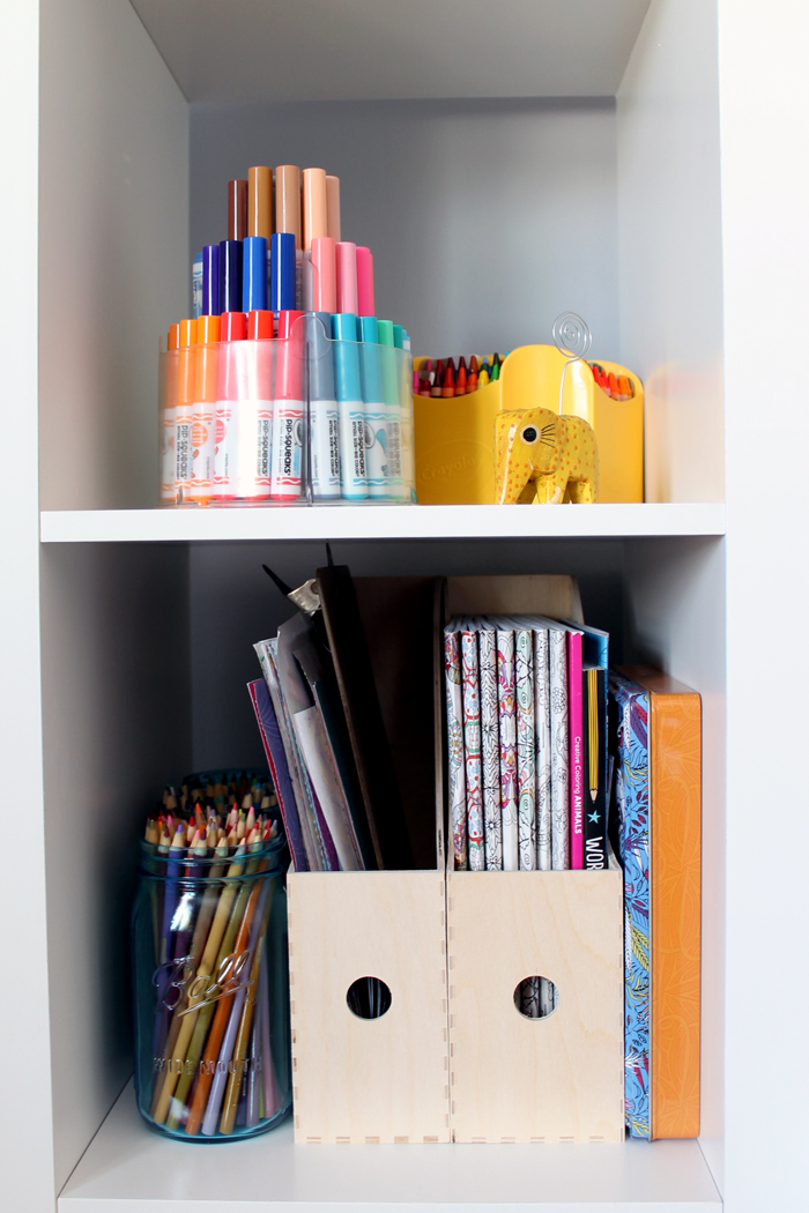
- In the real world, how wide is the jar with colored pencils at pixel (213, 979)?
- About 8.6 cm
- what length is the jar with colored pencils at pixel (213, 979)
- About 18.0 cm
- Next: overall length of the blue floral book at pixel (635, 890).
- About 25.1 cm
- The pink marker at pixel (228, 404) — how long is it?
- About 10.2 cm
